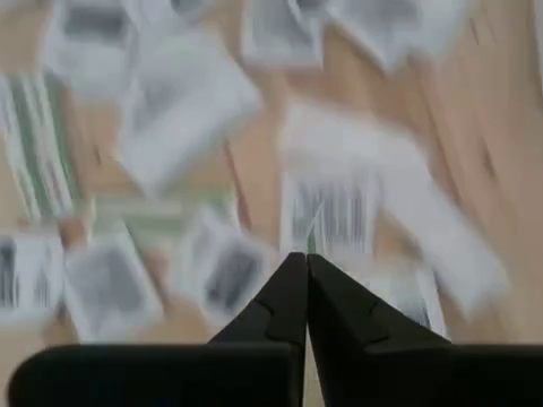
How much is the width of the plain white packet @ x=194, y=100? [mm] 88
